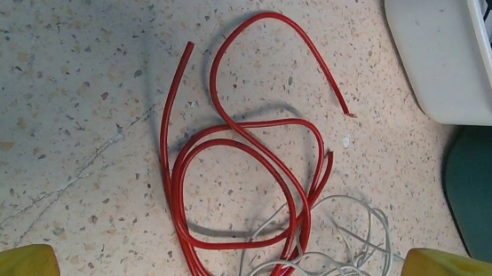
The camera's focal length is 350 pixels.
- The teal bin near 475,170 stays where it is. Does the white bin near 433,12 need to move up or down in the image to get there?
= down
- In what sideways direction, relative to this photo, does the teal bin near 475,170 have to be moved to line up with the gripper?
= left
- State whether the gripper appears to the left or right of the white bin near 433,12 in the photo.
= left
